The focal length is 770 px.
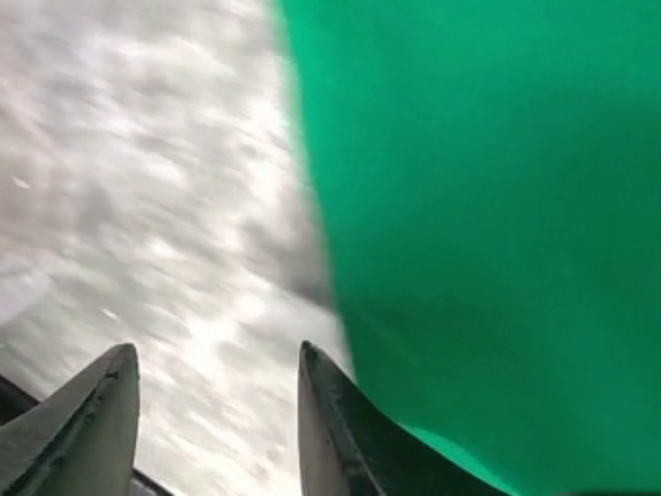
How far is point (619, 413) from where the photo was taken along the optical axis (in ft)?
0.399

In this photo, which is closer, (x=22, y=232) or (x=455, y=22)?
(x=455, y=22)

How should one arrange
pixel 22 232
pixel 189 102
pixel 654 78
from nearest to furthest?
pixel 654 78 < pixel 189 102 < pixel 22 232

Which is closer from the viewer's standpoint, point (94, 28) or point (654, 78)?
point (654, 78)

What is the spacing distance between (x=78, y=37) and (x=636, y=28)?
0.110m

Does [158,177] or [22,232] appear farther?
[22,232]

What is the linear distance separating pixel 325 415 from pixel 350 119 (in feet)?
0.153

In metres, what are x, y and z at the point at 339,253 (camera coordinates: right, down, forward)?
(0.001, 0.001, 0.141)

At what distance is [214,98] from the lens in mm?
140

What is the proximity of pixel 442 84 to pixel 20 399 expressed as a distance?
0.856ft

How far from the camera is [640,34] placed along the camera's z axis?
90 mm

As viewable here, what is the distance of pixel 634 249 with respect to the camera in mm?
106

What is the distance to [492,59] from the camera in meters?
0.103

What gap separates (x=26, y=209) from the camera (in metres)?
0.213

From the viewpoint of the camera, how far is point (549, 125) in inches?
4.07

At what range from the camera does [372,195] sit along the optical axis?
5.09 inches

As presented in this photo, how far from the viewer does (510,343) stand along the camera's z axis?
12.8cm

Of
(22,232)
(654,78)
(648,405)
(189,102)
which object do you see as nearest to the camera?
(654,78)

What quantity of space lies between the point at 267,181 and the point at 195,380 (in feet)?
0.266

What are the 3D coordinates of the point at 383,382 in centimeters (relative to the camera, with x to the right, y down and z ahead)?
(1.0, 2.7, 15.3)

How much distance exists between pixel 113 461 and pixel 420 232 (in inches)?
2.46

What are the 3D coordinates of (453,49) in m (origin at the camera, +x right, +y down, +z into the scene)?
(0.016, -0.027, 0.106)

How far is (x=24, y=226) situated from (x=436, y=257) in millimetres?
142
